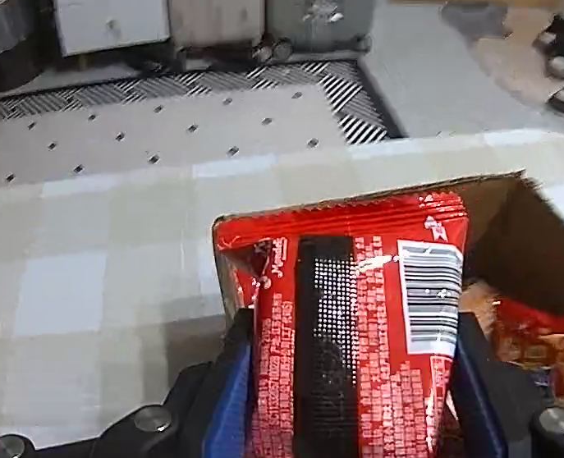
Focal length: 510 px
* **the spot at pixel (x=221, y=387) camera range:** 9 cm
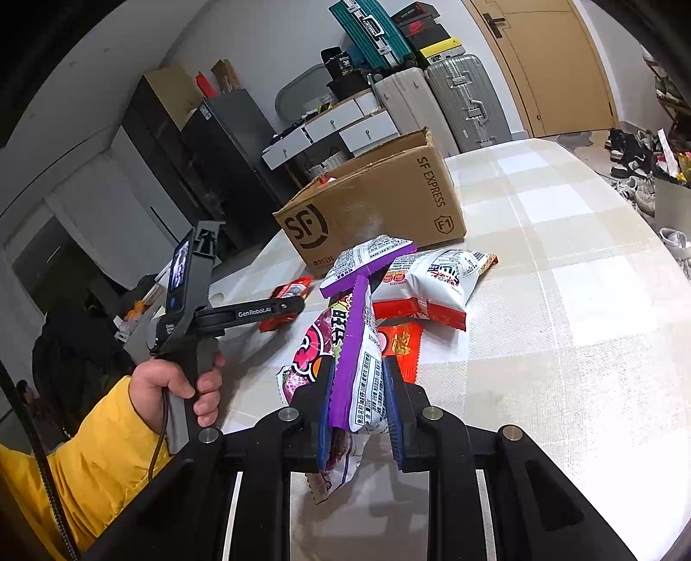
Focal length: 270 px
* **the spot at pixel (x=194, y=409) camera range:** 20 cm
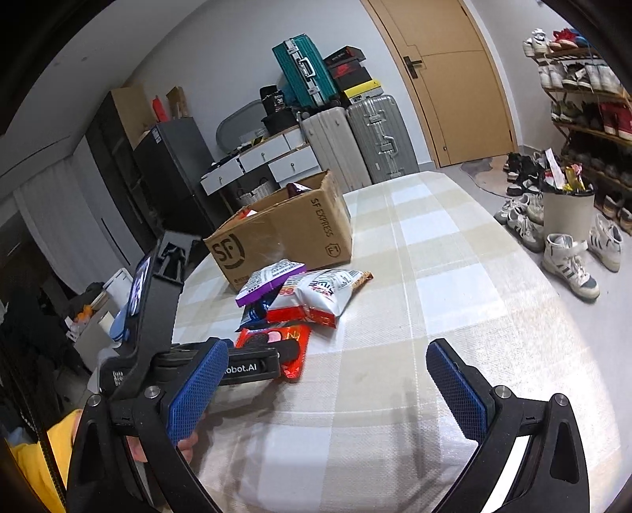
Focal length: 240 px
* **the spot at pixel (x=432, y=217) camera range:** 34 cm
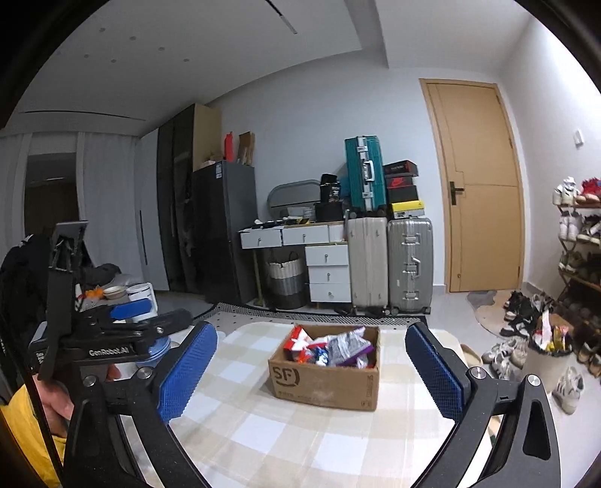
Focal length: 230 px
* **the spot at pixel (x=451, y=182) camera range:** 211 cm
